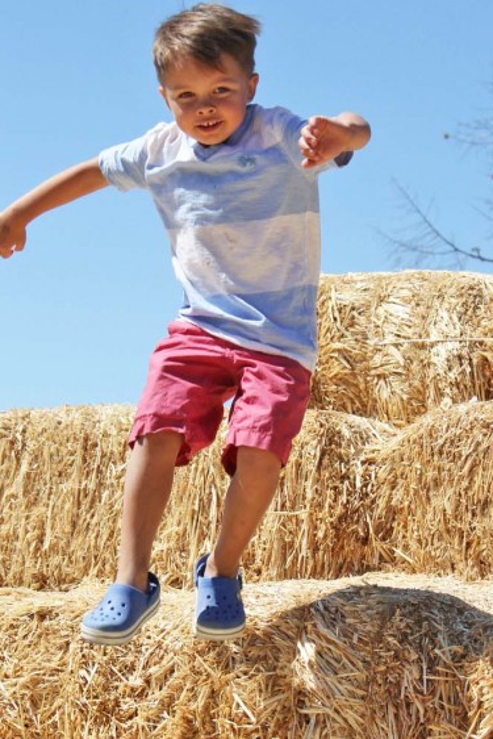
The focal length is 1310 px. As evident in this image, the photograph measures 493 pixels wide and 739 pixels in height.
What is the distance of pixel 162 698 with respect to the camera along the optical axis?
9.42ft

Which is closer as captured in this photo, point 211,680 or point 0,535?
point 211,680

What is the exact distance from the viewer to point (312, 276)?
294 cm

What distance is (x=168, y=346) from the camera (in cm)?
293

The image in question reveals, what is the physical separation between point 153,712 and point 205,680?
0.13 m

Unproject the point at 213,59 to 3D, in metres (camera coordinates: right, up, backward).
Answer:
(-0.07, 0.66, -2.77)

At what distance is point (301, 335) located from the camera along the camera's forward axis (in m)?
2.88

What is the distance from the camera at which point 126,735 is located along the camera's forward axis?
2863mm

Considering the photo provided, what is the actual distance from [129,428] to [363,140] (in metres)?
1.72

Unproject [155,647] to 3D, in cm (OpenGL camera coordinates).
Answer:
(-20, -62, -291)

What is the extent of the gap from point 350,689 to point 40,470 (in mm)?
1763

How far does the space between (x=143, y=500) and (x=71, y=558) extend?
1.46 metres

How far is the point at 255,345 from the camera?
2.85 m

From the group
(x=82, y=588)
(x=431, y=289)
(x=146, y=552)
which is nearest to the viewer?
(x=146, y=552)

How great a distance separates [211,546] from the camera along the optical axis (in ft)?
13.0

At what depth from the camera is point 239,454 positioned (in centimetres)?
278

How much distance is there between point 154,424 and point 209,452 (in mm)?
1225

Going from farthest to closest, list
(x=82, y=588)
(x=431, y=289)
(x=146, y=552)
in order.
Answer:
(x=431, y=289) > (x=82, y=588) > (x=146, y=552)

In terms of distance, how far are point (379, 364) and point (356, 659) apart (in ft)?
5.44

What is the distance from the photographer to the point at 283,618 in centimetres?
290

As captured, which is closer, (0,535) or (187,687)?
(187,687)

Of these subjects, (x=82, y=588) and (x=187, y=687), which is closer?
(x=187, y=687)

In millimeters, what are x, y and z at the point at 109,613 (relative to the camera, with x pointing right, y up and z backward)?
(-277, -494, -2657)
